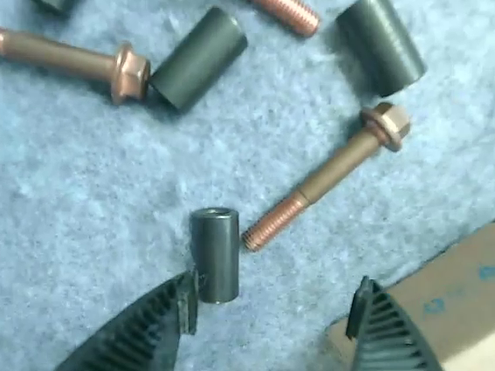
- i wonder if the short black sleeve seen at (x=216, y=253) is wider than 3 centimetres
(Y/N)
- N
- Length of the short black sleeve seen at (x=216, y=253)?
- 3.7 centimetres, roughly.
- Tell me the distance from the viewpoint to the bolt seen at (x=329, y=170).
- Close to 15.2 centimetres.
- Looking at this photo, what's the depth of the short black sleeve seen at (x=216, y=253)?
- 14.7 centimetres.
